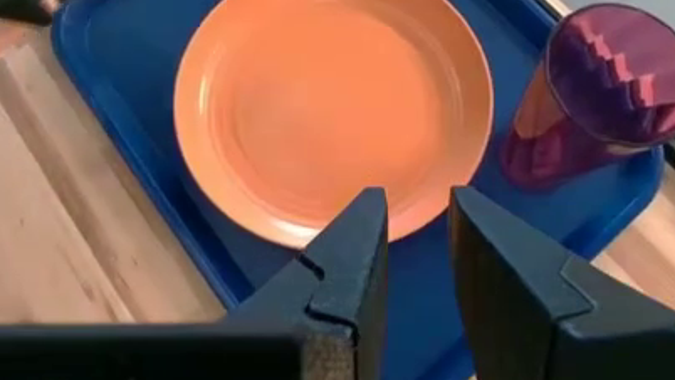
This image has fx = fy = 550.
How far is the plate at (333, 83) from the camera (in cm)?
43.0
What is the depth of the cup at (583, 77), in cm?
31.4
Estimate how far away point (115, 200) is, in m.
0.428
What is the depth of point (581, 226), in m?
0.431
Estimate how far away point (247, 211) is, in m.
0.396
